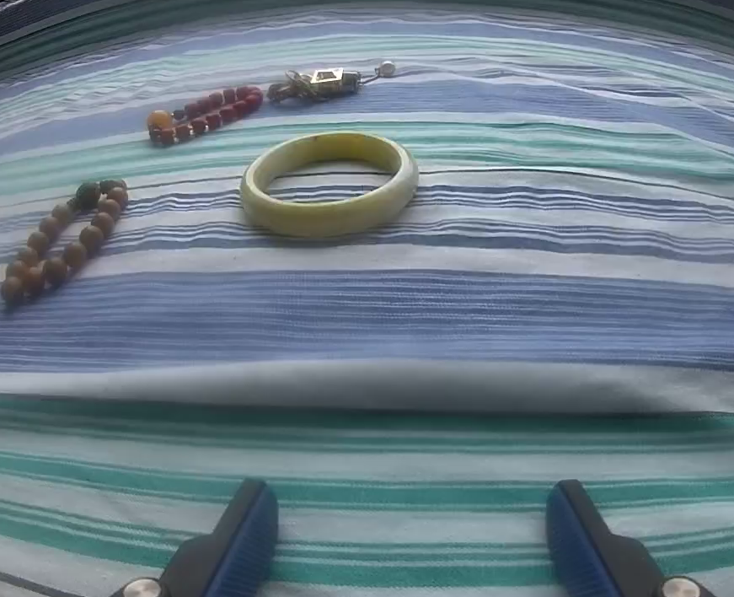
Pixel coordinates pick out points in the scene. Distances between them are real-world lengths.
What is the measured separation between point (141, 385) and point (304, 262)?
0.245 ft

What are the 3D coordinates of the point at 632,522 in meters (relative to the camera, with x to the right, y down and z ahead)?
(0.066, 0.055, 0.108)

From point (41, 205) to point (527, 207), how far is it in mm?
263

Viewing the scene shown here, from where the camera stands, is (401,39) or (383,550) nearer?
(383,550)

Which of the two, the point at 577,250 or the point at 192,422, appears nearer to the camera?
the point at 192,422

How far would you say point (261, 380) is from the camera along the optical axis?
0.144 meters

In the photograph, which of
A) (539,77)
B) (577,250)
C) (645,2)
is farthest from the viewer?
(645,2)

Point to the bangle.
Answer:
(330, 184)

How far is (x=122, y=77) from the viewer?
1.442 feet

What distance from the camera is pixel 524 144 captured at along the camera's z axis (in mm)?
258

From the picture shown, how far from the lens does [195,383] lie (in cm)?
14.7

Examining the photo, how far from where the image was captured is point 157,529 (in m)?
0.117

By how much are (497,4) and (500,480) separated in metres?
0.594

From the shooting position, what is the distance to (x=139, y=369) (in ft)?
0.509

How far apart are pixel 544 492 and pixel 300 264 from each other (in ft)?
0.384

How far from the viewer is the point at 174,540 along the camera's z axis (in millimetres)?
115

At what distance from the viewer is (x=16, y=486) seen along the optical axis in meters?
0.126

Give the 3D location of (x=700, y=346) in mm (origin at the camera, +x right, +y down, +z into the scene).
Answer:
(111, 14, 148)
